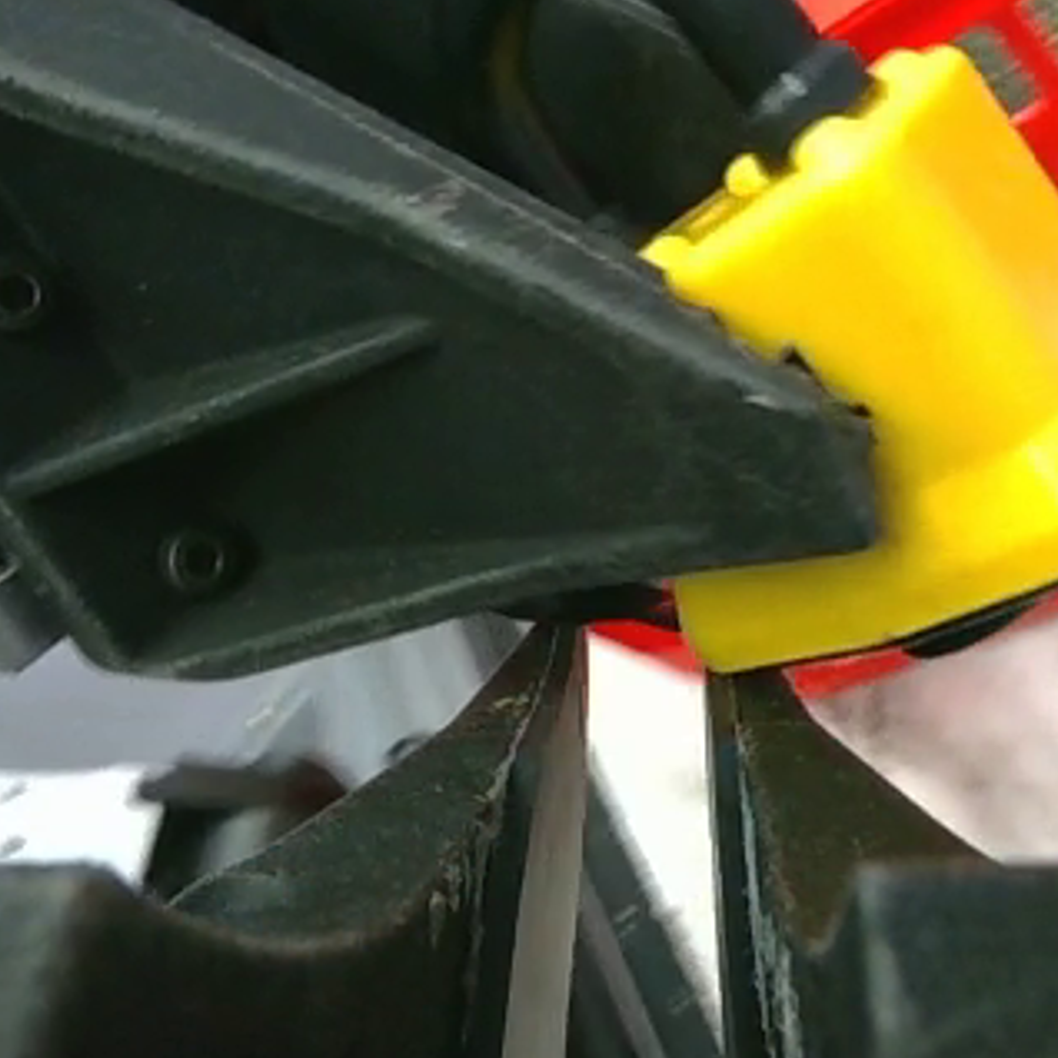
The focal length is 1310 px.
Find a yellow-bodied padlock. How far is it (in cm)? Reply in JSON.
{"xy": [913, 257], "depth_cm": 8.7}
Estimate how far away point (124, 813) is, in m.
0.382
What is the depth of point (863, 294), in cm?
8.8
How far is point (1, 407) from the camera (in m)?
0.117
